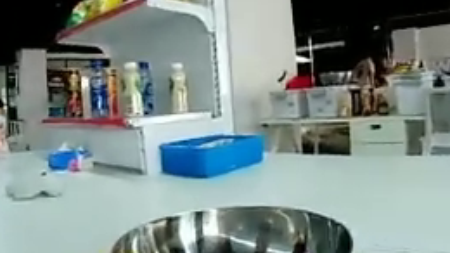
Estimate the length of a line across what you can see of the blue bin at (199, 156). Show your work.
Real size ≈ 32.0 cm
Edge pixels: (161, 164), (263, 148)
Size in pixels = sqrt((263 - 161)^2 + (164 - 148)^2) = 103 px
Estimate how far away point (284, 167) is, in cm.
102.7
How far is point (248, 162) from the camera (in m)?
1.079
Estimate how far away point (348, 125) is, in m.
2.524
